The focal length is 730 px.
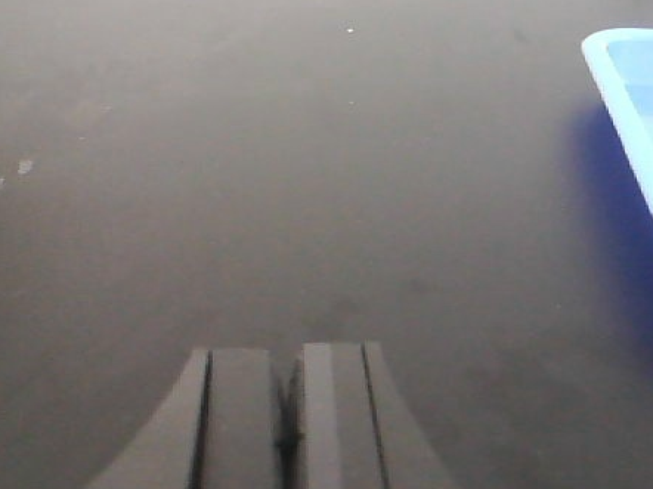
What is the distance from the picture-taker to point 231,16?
58.1cm

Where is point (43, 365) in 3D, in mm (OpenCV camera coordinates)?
(-112, 48, 289)

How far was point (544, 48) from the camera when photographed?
1.732 feet

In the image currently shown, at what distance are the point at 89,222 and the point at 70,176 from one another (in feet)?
0.156

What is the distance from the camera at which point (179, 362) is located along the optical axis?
29.2 centimetres

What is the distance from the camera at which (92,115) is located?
45.0 cm

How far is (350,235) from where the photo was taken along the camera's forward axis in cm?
35.8

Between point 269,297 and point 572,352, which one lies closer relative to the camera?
point 572,352

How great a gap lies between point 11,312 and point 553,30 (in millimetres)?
436

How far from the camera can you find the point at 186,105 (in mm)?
462

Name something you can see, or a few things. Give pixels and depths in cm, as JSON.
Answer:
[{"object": "black tabletop", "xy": [200, 155], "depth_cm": 41.4}]

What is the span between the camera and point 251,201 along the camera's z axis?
1.244 ft

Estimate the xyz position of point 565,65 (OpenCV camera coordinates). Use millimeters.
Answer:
(162, -122, 504)

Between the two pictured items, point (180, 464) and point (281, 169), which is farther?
point (281, 169)

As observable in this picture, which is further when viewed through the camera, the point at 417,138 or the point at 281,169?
the point at 417,138

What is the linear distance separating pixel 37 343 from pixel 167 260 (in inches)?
2.75

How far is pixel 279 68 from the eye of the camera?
505 millimetres

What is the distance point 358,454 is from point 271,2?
1.856ft
